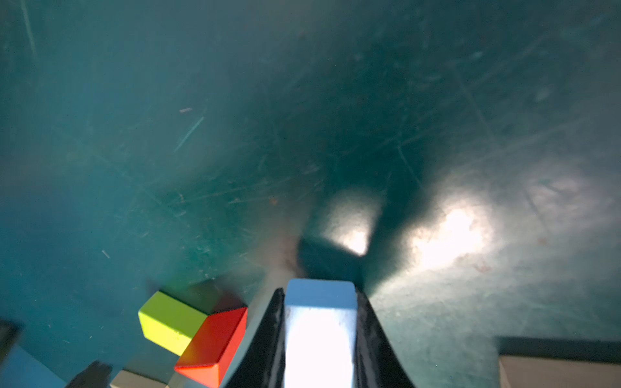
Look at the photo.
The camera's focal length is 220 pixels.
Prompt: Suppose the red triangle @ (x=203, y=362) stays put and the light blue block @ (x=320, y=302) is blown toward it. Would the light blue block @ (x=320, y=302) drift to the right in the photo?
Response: no

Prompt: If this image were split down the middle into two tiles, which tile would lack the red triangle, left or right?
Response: right

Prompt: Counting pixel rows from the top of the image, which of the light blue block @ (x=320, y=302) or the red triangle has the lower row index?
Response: the light blue block

